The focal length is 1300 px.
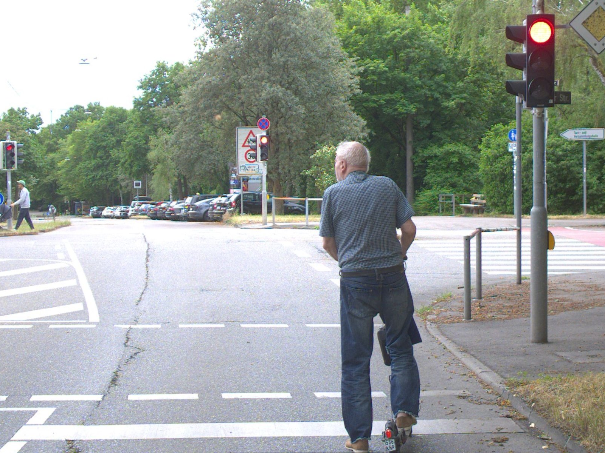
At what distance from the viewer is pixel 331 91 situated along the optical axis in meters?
51.6

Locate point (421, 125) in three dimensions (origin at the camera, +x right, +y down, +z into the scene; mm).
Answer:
(5725, -4839, 62478)

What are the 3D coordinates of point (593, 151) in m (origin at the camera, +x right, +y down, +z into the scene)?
(9.87, -2.51, 43.81)

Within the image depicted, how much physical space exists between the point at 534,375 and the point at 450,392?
0.87m

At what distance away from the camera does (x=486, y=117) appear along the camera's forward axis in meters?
62.8

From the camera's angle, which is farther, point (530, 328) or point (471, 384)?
point (530, 328)

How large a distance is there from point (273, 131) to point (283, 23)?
15.2ft

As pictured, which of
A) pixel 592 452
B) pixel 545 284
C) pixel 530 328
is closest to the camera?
pixel 592 452

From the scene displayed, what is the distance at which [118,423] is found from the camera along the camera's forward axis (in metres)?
8.69

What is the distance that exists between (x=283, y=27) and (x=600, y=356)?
41502mm

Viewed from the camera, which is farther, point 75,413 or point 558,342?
point 558,342

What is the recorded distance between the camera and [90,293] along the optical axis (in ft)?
59.9

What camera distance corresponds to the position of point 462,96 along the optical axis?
61.3 metres

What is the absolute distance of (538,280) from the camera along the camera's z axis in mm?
20695

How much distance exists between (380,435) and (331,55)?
46.2 metres

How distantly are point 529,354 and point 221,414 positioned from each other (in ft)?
12.8

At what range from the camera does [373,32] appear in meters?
62.4

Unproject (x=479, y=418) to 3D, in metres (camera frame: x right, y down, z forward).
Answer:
(1.22, 1.31, 8.91)

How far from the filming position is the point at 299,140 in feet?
180

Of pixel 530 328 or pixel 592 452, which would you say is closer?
pixel 592 452

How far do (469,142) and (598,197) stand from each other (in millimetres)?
17991

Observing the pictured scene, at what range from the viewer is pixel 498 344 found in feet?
41.8

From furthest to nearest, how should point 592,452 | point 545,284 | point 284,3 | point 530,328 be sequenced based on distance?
point 284,3
point 545,284
point 530,328
point 592,452
